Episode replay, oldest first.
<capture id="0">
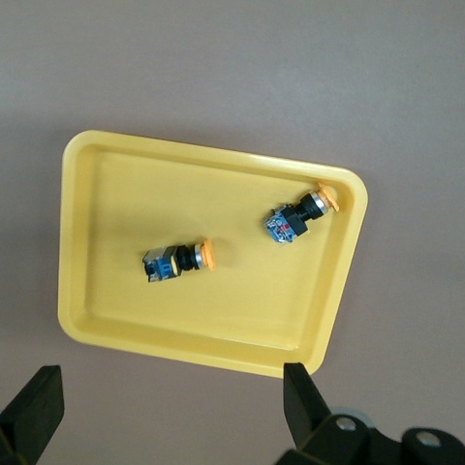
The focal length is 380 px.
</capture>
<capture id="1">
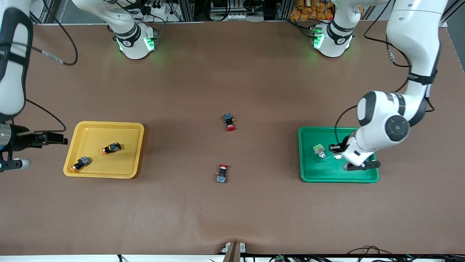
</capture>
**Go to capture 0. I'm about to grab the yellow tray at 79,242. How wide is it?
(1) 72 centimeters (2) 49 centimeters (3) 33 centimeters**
3

